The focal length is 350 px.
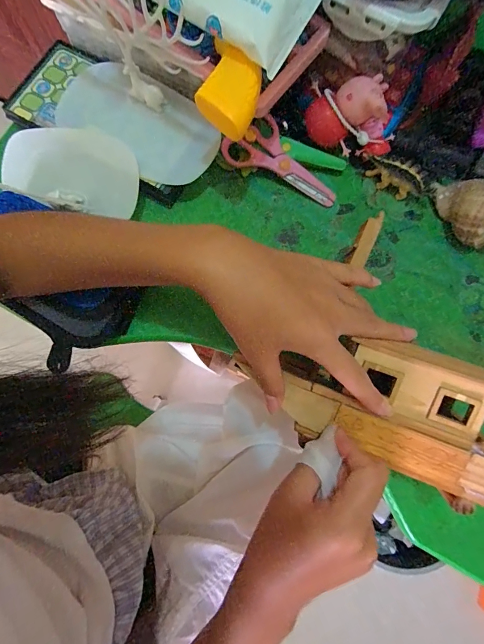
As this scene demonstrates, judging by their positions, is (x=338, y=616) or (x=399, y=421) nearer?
(x=399, y=421)

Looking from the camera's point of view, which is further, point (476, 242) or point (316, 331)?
point (476, 242)

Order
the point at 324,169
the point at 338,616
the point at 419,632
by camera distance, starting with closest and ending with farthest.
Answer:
the point at 324,169 < the point at 419,632 < the point at 338,616

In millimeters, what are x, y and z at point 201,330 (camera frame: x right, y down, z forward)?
(-38, 8, 325)

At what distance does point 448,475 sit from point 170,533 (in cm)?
29.6

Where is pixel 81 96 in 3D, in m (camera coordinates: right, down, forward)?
(-0.164, -0.230, 0.349)

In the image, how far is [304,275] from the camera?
0.220 metres

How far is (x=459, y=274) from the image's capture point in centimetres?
34.2

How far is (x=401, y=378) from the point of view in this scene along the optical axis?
0.803ft

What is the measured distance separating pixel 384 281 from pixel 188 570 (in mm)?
360

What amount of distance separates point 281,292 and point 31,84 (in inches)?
14.10

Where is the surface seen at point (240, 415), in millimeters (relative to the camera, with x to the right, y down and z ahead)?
(-2, 113, 420)

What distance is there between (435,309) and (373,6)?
255 millimetres

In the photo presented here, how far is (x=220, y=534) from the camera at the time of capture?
1.185ft

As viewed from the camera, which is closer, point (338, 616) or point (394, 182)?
point (394, 182)

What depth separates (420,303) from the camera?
0.337 metres

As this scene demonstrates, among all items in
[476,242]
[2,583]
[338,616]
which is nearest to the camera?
[2,583]

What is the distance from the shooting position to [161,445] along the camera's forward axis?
0.451m

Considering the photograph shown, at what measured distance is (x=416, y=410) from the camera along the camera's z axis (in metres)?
0.245

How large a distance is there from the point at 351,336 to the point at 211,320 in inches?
5.08

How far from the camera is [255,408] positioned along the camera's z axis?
421 millimetres

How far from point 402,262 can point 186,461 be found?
346 millimetres

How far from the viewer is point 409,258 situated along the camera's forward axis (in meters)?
0.344
